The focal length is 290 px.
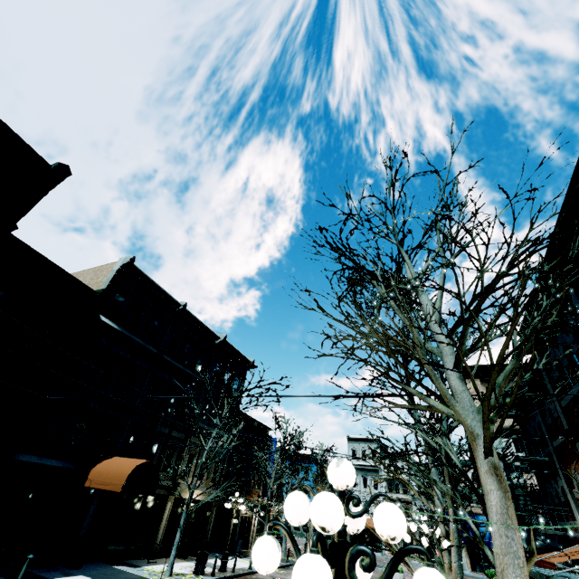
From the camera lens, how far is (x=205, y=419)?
73.2ft

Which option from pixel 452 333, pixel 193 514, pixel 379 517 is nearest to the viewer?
pixel 379 517

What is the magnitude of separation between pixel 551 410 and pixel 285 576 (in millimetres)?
18231

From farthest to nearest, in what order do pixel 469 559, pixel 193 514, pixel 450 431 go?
pixel 469 559 > pixel 193 514 > pixel 450 431

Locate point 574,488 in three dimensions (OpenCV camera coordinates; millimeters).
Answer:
(10607, 7379, 10758)

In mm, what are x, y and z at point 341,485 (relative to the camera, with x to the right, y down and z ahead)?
(439, 1652, 2441)

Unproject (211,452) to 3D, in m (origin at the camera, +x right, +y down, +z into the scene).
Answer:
(-6.04, 12.60, 22.34)

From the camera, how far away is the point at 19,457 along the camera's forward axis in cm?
1199

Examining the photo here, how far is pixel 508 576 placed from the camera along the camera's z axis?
2.91 meters

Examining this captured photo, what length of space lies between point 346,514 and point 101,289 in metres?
16.6

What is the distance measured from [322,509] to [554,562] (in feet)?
36.1

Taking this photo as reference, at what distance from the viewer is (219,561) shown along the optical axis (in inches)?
742

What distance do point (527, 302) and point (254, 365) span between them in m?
26.9

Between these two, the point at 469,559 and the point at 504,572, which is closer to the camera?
the point at 504,572

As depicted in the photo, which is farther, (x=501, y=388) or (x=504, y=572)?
(x=501, y=388)

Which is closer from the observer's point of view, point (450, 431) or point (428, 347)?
point (428, 347)

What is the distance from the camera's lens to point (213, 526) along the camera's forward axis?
69.3 ft

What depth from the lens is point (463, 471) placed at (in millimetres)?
4305

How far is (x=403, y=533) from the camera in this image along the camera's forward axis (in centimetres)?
215

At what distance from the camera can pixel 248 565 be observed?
18844 mm

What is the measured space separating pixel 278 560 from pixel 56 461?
634 inches

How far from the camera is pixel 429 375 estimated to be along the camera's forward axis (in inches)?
163

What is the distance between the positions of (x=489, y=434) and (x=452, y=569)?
10.6 metres
